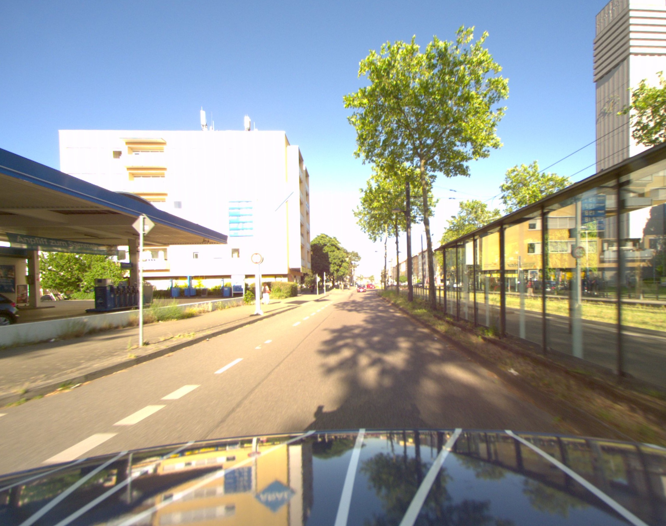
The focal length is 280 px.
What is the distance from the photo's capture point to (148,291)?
21123 mm

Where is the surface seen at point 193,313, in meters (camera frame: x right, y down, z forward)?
(-6.49, 2.44, 14.04)

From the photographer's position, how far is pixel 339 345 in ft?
25.0

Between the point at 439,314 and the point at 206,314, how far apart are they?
12.1m

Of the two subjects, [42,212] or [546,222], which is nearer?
[546,222]

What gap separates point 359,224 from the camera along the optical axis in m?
37.3

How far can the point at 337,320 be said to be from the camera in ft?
42.4

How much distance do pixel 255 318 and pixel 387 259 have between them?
981 inches

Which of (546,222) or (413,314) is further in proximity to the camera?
(413,314)

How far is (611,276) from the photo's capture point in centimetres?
3620

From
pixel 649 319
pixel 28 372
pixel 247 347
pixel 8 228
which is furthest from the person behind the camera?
pixel 8 228

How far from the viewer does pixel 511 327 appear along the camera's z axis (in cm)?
721

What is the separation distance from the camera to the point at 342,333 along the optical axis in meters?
9.50

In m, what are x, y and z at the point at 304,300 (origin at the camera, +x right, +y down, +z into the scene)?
(-2.70, 3.87, 29.10)

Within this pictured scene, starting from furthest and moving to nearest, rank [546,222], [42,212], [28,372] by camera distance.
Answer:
1. [42,212]
2. [28,372]
3. [546,222]

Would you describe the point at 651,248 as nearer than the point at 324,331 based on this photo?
No

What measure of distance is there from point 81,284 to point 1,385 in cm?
3848

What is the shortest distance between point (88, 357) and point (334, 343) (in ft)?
18.7

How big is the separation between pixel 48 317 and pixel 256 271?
67.4ft

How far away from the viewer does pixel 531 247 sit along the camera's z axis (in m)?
67.1

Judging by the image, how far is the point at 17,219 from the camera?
1618 centimetres

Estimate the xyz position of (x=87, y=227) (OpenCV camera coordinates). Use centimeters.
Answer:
(-1220, -172, 1594)

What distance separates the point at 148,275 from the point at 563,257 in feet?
255
